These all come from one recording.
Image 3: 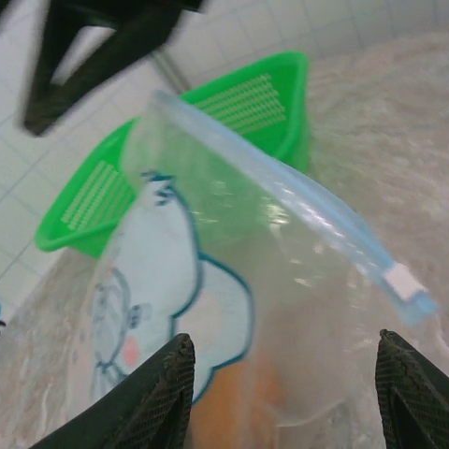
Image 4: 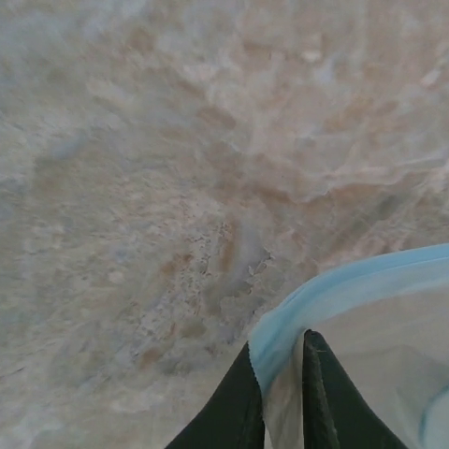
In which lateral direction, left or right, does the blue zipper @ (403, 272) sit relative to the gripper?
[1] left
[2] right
[2]
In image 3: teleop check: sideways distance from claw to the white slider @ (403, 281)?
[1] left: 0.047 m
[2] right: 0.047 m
[2]
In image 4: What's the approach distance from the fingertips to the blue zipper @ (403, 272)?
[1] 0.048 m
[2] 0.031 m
[1]
